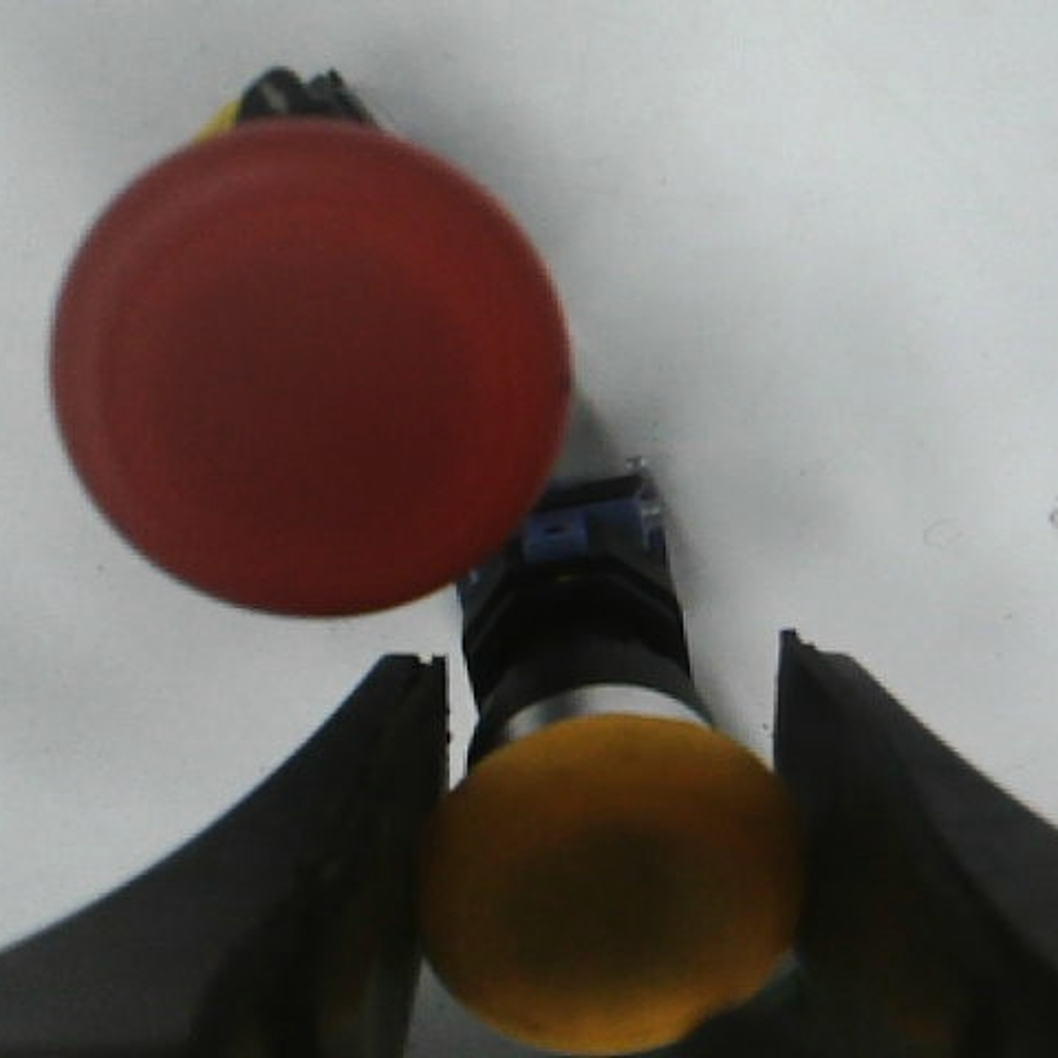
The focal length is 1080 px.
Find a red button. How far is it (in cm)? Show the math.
Position in the image: (309, 364)
Opposite edges: (144, 175), (476, 563)
Size in the image = sqrt((476 - 144)^2 + (563 - 175)^2) = 511 px
Real size: about 3.8 cm
Distance = focal length * real size / size in the image = 1080 * 3.8 / 511 = 8.0 cm
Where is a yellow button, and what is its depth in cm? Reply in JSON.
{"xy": [611, 884], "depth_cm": 9.9}
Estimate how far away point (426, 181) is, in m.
0.078
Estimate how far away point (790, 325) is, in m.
0.167
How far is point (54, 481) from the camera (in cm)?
15.4
